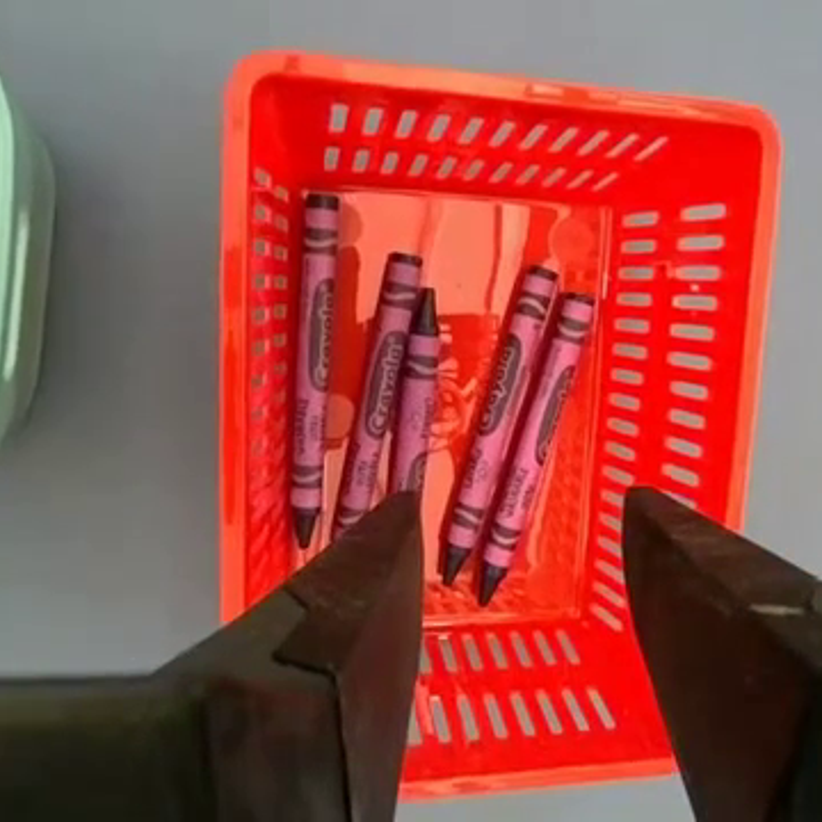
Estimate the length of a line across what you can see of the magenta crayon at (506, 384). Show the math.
Actual size: about 9.1 cm
Opposite edges: (446, 584), (542, 267)
Apparent size = sqrt((542 - 446)^2 + (584 - 267)^2) = 331 px
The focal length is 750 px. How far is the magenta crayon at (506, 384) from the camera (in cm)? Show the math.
Depth = focal length * actual size / apparent size = 750 * 9.1 / 331 = 20.6 cm
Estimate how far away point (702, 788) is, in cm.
8.1
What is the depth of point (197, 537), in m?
0.199
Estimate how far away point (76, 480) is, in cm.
19.1
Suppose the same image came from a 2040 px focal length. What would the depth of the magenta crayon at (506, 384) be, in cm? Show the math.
Depth = focal length * actual size / apparent size = 2040 * 9.1 / 331 = 56.1 cm
